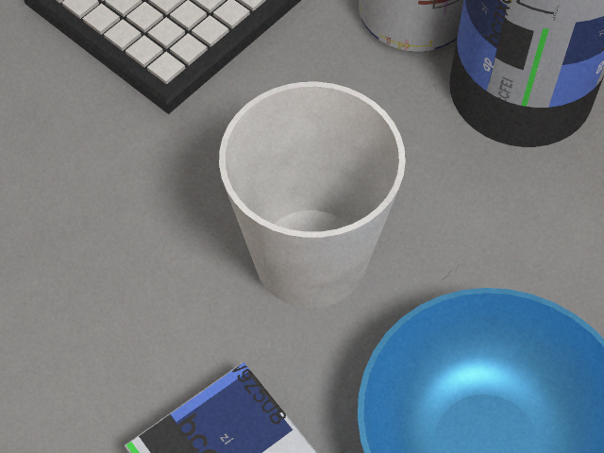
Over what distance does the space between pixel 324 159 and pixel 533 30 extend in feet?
0.419

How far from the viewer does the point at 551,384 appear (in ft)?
1.899

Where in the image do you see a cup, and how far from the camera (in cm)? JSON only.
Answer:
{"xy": [311, 186], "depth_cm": 62.2}

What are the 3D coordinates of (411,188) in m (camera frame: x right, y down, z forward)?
(0.064, -0.022, 0.651)

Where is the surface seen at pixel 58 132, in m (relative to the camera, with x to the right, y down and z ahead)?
(-0.146, -0.056, 0.671)

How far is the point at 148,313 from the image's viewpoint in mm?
612

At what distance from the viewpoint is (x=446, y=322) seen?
57.6 cm

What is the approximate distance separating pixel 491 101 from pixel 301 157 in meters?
0.120

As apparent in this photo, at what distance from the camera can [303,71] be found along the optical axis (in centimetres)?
69.4

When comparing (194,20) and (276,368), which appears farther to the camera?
(194,20)

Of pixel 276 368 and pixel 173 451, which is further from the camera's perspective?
pixel 276 368

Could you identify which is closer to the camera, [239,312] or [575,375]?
[575,375]

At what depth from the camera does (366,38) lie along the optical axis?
0.707 m

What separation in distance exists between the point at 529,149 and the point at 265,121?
181mm

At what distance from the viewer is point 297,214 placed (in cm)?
63.8

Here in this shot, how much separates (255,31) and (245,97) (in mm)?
45

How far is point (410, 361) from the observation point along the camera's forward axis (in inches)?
22.62

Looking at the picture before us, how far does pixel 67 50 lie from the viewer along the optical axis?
2.304 feet
